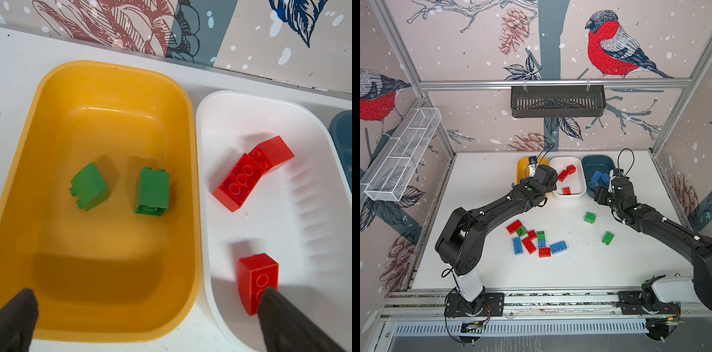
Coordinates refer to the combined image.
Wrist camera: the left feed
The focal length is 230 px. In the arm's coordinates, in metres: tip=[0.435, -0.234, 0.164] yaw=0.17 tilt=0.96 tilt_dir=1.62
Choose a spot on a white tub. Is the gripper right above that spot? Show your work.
White tub: pixel (318, 196)
Where the gripper would land: (117, 298)
Gap right in the picture ~ 0.222 m
Gap up in the picture ~ 0.096 m
Picture right, in the arm's axes = (cos(yaw), sin(yaw)) = (cos(0.17), sin(0.17)) = (0.986, 0.169)
Picture up, in the arm's axes = (-sin(yaw), cos(yaw)) = (-0.169, 0.986)
Move = gap right * picture right + gap up * picture up = 0.222 * (0.986, 0.169) + 0.096 * (-0.169, 0.986) = (0.203, 0.132) m
Target = tip + move = (0.435, -0.234) + (0.203, 0.132) = (0.638, -0.102) m
Length of the move = sqrt(0.203**2 + 0.132**2) = 0.242 m
Lined up (within 0.02 m)? 0.242 >= 0.02, so no
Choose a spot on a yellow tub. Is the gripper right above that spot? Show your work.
Yellow tub: pixel (14, 213)
Where the gripper would land: (117, 298)
Gap right in the picture ~ -0.093 m
Gap up in the picture ~ 0.060 m
Picture right, in the arm's axes = (cos(yaw), sin(yaw)) = (cos(0.17), sin(0.17)) = (0.986, 0.169)
Picture up, in the arm's axes = (-sin(yaw), cos(yaw)) = (-0.169, 0.986)
Move = gap right * picture right + gap up * picture up = -0.093 * (0.986, 0.169) + 0.060 * (-0.169, 0.986) = (-0.102, 0.043) m
Target = tip + move = (0.435, -0.234) + (-0.102, 0.043) = (0.333, -0.191) m
Length of the move = sqrt((-0.102)**2 + 0.043**2) = 0.111 m
Lined up (within 0.02 m)? 0.111 >= 0.02, so no
